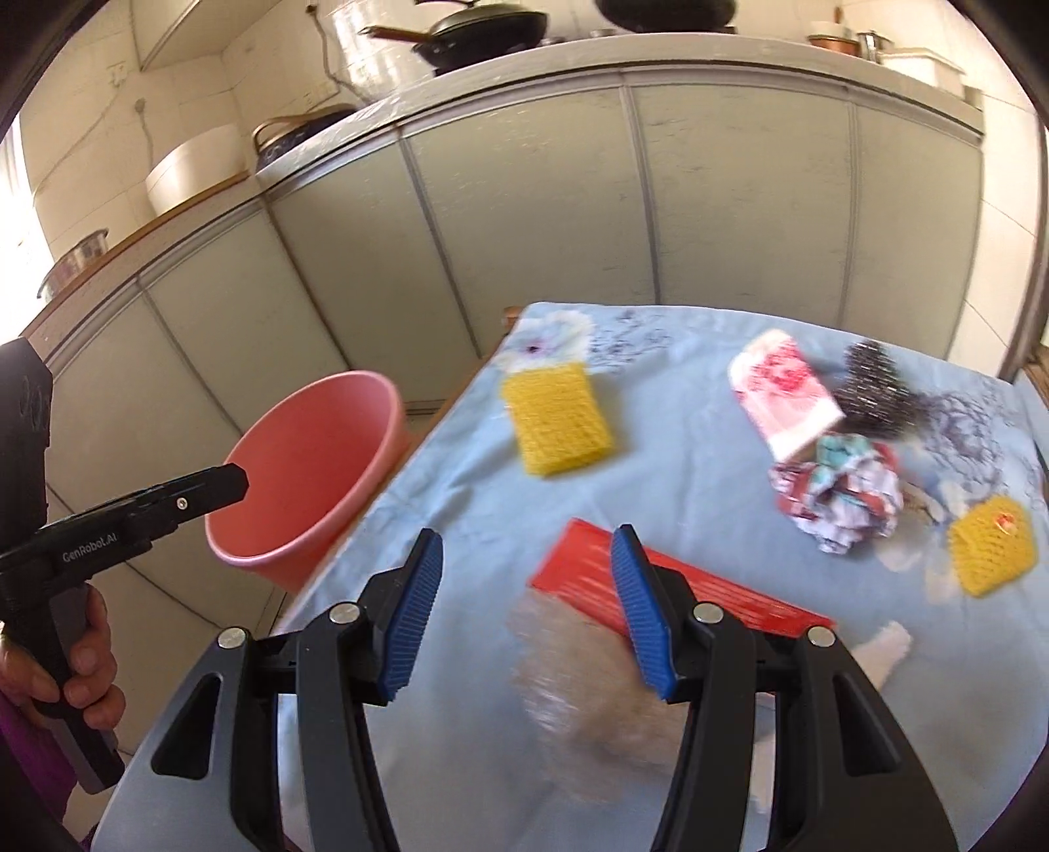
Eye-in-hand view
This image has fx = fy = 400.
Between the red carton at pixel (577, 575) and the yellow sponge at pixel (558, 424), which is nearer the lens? the red carton
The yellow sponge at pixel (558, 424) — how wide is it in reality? approximately 2.1in
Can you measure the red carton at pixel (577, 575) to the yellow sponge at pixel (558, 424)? approximately 4.1in
